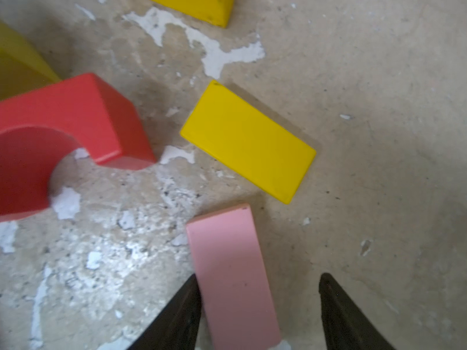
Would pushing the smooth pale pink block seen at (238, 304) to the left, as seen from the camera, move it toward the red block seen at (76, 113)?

yes

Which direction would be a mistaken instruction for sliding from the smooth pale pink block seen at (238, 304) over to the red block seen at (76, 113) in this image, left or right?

right

